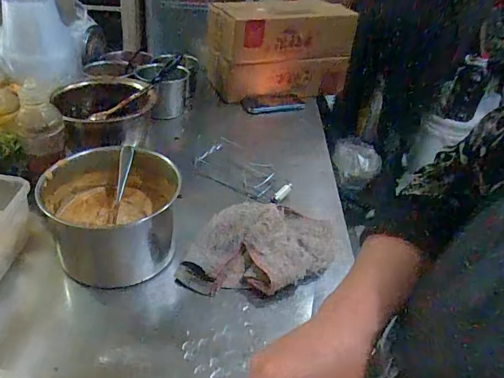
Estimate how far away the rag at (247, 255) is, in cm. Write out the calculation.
Endpoints: (189, 247), (336, 252)
Real size ≈ 22.3 cm
Apparent size = √((336 - 189)² + (252 - 247)²) = 147 px
Focal length ≈ 400 px
Depth = focal length × real size / apparent size = 400 × 22.3 / 147 = 60.7 cm
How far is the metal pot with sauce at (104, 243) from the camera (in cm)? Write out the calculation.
Endpoints: (34, 192), (180, 192)
Real size ≈ 21.8 cm
Apparent size = 180 - 34 = 146 px
Depth = focal length × real size / apparent size = 400 × 21.8 / 146 = 59.7 cm
